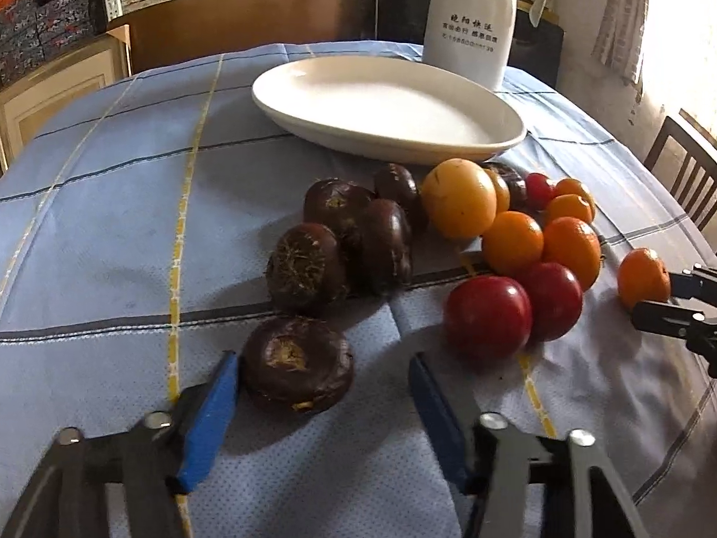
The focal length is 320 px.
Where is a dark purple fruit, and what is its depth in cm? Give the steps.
Pixel: (295, 366)
Opposite edges: (240, 364), (353, 364)
Size in the image = 353 − 240 = 113 px
True size ≈ 4.1 cm
Depth = focal length × true size / size in the image = 320 × 4.1 / 113 = 11.6 cm
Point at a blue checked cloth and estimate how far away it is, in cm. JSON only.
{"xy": [330, 514], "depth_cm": 9.3}
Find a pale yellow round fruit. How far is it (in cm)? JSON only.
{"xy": [459, 195], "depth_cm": 14.6}
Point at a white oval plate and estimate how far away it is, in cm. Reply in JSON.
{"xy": [374, 107], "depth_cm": 28.8}
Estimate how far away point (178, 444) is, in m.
0.066
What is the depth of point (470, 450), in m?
0.064
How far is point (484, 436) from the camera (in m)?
0.067
